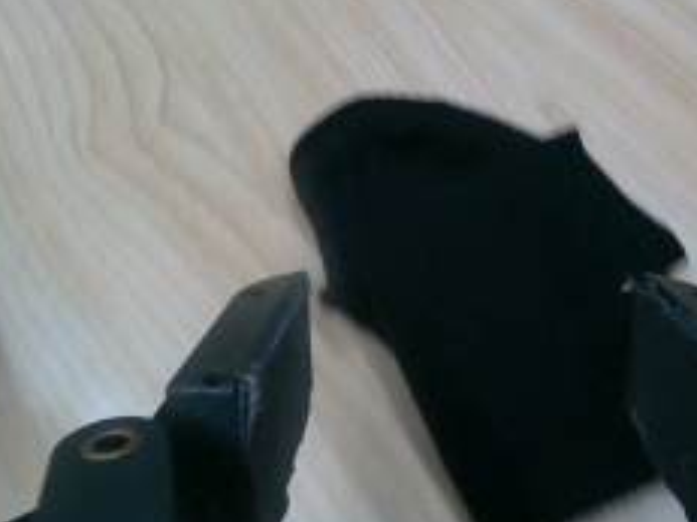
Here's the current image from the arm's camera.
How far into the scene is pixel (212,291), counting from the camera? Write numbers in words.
Twenty centimetres.
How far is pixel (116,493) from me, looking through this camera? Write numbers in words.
Six centimetres.
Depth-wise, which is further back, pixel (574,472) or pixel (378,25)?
Pixel (378,25).
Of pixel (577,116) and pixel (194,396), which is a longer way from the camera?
Pixel (577,116).
